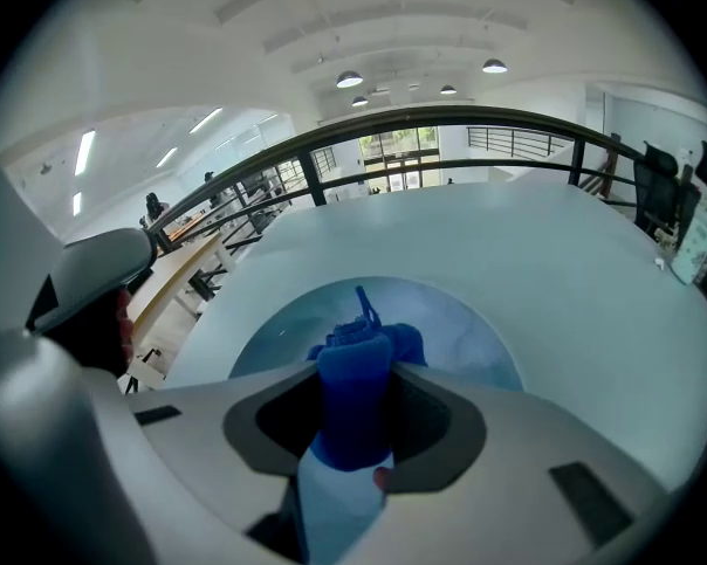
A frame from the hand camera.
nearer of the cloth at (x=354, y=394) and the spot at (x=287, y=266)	the cloth at (x=354, y=394)
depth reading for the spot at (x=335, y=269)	29.4 centimeters
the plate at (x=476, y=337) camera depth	14.0 centimeters
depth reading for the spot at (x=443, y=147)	464.0 centimeters
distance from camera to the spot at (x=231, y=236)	193.5 centimeters
